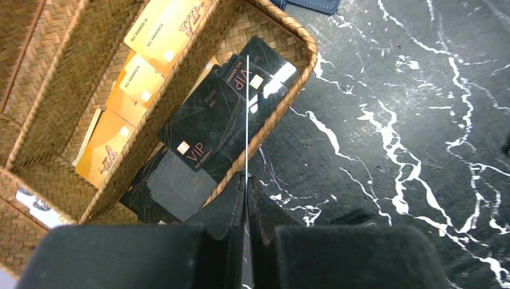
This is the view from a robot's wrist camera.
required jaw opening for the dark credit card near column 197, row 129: 5.3cm.
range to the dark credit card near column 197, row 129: 24.8cm.
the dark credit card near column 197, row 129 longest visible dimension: 8.3cm.
